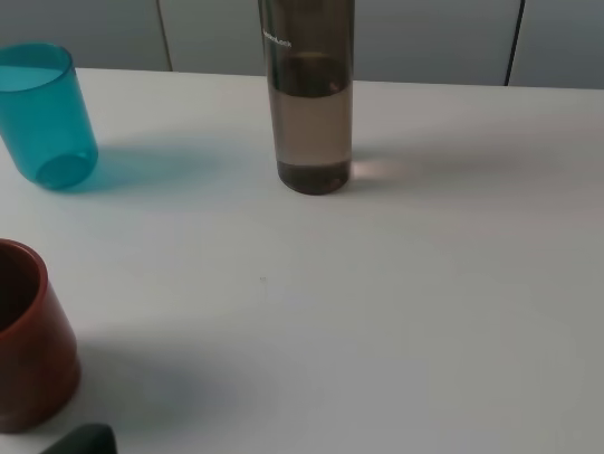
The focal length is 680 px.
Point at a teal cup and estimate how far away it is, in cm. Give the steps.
Pixel: (46, 129)
Opposite edges: (21, 43), (62, 188)
Size in the image = √((62 - 21)² + (188 - 43)²) = 151 px
Physical size ≈ 11.0 cm
Depth = focal length × physical size / size in the image = 680 × 11.0 / 151 = 49.5 cm
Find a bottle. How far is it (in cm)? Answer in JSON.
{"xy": [308, 34], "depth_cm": 44.3}
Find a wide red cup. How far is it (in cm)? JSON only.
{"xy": [38, 343], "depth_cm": 36.0}
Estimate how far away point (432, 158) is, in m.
0.586
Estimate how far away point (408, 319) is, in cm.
46.1
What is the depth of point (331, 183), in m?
0.548
